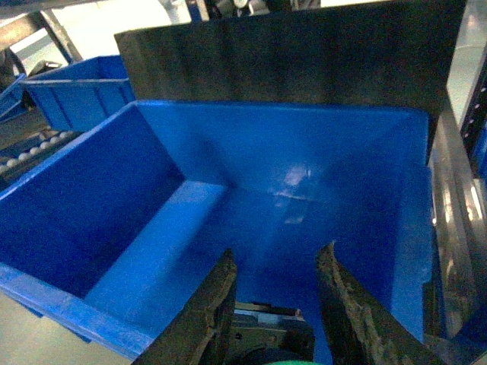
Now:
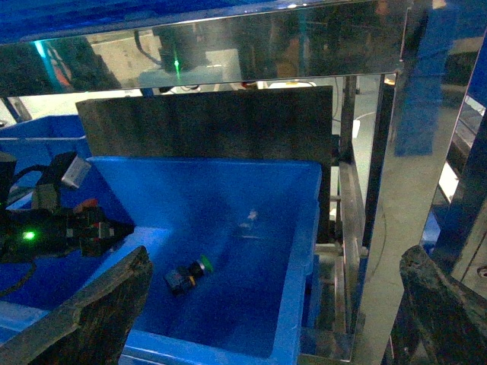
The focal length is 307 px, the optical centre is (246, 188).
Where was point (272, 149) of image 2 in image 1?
[356, 91]
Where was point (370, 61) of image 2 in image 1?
out of view
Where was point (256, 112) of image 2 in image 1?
[340, 39]
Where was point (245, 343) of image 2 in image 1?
hidden
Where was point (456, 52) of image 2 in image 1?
out of view
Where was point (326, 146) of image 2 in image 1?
[439, 85]
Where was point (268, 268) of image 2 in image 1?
[338, 240]
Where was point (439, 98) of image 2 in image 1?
out of view
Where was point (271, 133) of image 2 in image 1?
[358, 68]
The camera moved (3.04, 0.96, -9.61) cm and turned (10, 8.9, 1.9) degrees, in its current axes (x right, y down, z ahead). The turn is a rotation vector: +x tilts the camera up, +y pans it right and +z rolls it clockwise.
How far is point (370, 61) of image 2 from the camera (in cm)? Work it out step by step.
In image 1: out of view, so can't triangulate
Depth by eye: about 16.2 cm
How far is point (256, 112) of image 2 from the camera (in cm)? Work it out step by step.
In image 1: (340, 39)
Lens distortion: small
Without the rotation = (340, 39) rotated by (-10, -8.9, -1.9) degrees = (282, 102)
Shift in x = 282 - 256 = 26 px
Pixels from centre = 282 - 246 = 36 px
Depth = (focal length * move right - pixels from centre * move ahead) / shift = (307 * 3.04 - 36 * (-9.61)) / 26 = (933.28 - (-345.96)) / 26 = 1279.24 / 26 = 49.2 cm
